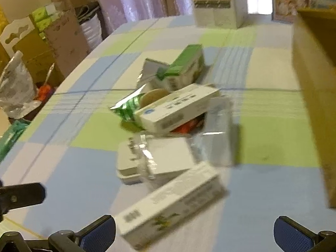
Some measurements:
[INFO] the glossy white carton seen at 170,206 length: 12.6 centimetres
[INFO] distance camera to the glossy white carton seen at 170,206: 25.5 centimetres
